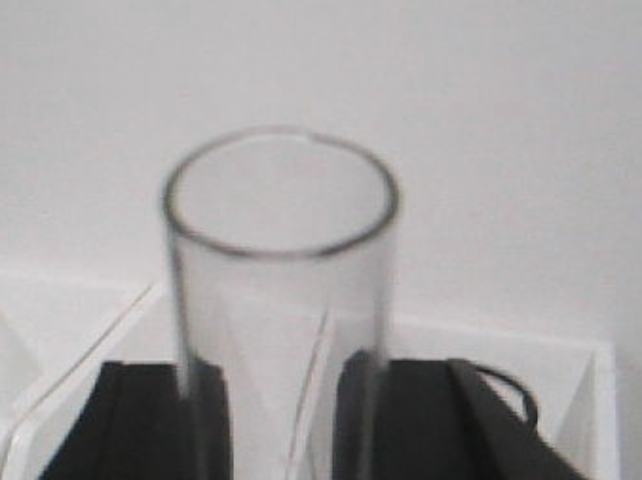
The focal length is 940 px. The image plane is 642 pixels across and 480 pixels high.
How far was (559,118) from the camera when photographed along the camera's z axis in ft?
1.88

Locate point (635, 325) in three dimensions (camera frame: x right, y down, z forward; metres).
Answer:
(0.198, 0.053, 0.611)

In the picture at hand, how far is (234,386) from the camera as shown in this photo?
101 mm

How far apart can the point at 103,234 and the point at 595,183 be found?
13.46 inches

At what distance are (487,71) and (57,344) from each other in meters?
0.38

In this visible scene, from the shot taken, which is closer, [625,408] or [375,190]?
[375,190]

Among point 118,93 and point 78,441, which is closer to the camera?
point 78,441

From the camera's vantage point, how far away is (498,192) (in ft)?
1.97

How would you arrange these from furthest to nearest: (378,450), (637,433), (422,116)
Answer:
(637,433) → (422,116) → (378,450)

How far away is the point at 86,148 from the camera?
659 millimetres

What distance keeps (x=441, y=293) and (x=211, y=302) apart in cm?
54.5

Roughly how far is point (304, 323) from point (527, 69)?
49.7 cm

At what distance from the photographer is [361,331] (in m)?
0.10

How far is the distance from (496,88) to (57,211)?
32.7 centimetres

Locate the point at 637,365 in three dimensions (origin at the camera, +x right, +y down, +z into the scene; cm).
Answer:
(20.2, 8.0, 62.1)

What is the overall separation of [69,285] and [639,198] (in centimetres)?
40.0

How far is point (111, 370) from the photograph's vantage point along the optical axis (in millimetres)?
116

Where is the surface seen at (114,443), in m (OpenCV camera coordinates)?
(-0.022, 0.022, 0.102)

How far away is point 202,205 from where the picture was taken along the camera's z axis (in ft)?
0.34

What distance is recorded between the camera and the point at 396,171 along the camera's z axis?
0.61 meters

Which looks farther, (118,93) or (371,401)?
(118,93)

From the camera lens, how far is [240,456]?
0.10 m

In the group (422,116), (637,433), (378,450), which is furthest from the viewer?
(637,433)
